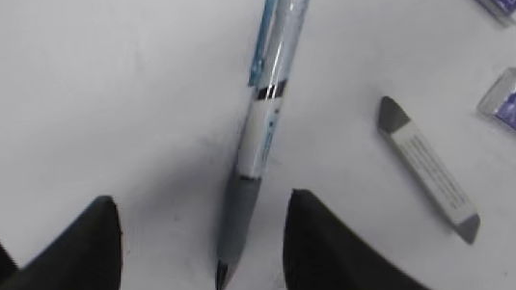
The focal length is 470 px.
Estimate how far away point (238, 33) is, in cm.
17.4
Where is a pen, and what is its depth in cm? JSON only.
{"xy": [266, 106], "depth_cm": 17.2}
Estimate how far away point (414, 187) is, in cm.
18.6
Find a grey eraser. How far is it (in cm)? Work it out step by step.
Position in the image: (428, 171)
Endpoints: (379, 105), (477, 234)
Size in the image = √((477 - 379)² + (234 - 105)²) = 162 px
Physical size ≈ 6.4 cm
Depth = focal length · physical size / size in the image = 470 · 6.4 / 162 = 18.6 cm
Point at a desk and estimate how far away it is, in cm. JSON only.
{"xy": [71, 63], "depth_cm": 17.9}
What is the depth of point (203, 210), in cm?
19.2
